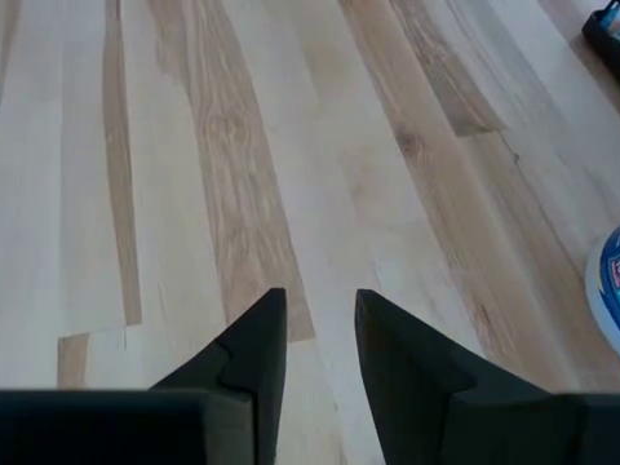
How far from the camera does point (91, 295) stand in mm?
221

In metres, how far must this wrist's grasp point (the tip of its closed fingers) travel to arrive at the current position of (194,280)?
0.140

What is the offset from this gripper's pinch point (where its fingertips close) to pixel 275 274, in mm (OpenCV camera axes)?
(-23, 5, 130)

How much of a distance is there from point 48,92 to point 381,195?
24.1cm

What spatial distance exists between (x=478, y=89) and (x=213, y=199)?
216mm

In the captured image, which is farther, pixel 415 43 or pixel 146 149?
pixel 415 43

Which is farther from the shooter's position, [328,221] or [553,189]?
[553,189]

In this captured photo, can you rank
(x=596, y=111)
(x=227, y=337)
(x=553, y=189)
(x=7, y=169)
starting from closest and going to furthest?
(x=227, y=337), (x=7, y=169), (x=553, y=189), (x=596, y=111)

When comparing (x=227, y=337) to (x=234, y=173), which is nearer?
(x=227, y=337)

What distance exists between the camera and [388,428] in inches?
3.24

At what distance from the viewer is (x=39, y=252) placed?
0.749 feet

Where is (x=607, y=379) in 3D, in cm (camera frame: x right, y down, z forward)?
(15.9, 7.8, 23.3)

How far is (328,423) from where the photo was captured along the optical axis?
0.679 ft

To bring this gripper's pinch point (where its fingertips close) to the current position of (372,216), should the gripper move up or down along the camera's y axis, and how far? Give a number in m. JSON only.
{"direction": "up", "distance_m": 0.029}

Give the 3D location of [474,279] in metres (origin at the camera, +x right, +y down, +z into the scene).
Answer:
(0.096, 0.028, 0.251)

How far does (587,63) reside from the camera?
1.144ft

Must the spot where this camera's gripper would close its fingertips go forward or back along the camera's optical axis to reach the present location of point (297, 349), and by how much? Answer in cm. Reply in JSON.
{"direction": "forward", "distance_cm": 11.2}

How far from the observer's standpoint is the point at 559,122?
0.316 metres

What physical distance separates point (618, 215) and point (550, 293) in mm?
82

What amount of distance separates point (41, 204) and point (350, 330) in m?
0.197

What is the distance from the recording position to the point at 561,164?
0.977 feet

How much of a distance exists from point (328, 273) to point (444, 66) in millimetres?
199

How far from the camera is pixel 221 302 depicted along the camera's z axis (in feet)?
0.747

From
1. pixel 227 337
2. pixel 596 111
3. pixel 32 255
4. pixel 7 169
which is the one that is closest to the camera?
pixel 227 337

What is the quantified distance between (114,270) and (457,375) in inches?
8.33

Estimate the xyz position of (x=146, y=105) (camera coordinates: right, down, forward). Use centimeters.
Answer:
(-11.4, -8.9, 28.4)

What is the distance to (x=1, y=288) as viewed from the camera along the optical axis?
217 millimetres
